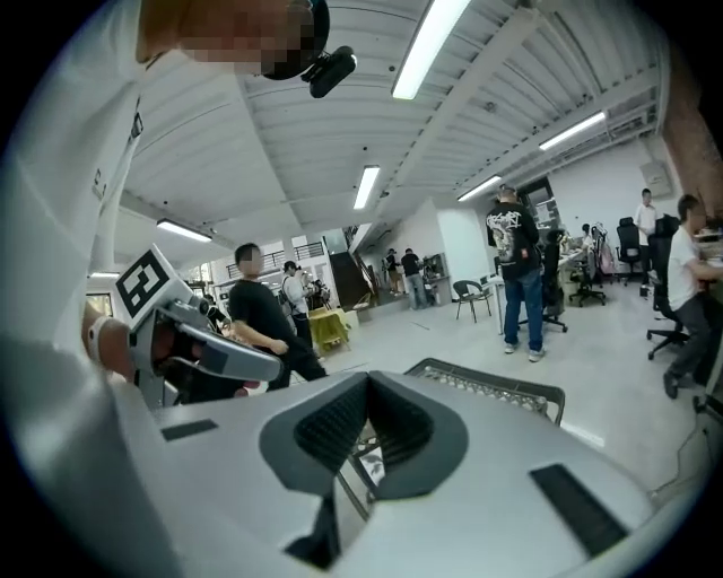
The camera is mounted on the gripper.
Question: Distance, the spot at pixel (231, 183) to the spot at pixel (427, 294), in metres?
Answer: About 4.467m

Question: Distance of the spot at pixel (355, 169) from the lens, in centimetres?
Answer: About 239.4cm

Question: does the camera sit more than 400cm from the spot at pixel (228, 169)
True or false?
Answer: False

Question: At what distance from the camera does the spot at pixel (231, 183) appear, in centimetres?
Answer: About 172.7cm

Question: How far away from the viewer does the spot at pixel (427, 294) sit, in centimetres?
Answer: About 418.6cm

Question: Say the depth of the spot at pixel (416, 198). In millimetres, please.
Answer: About 3794mm

